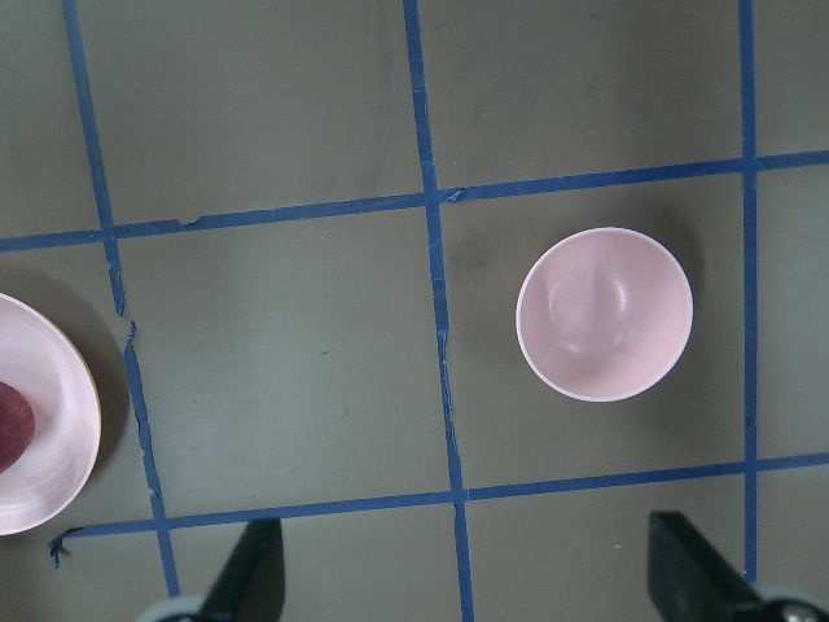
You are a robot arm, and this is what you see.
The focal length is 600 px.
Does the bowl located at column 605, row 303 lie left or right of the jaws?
right
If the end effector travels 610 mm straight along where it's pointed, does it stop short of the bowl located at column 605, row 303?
no
